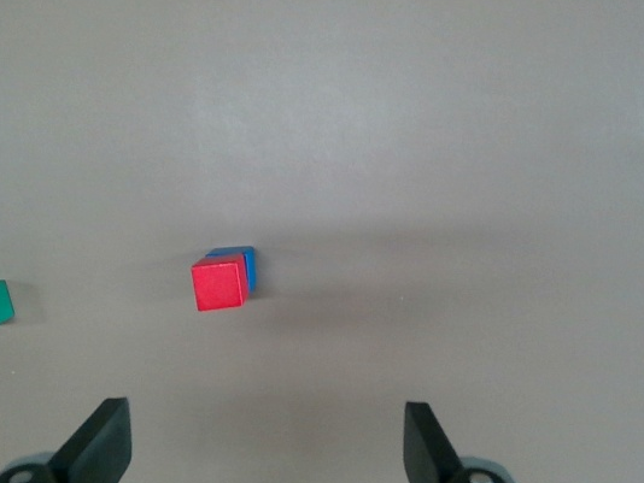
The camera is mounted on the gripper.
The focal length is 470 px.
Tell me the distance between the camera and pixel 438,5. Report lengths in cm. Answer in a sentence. The camera is separated from pixel 438,5 by 53.2 cm.
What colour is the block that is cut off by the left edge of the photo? The block at the left edge is green.
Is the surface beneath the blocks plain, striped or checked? Plain, with soft shadows
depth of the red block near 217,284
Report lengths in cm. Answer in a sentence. The picture puts the red block near 217,284 at a depth of 48.1 cm.
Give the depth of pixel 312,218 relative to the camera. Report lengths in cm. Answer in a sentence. Looking through the camera, pixel 312,218 is about 56.9 cm away.
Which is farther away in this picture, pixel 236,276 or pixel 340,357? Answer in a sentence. In terms of distance to the camera, between pixel 236,276 and pixel 340,357 the larger belongs to pixel 340,357.
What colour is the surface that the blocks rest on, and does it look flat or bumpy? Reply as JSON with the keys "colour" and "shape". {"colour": "grey", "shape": "flat"}
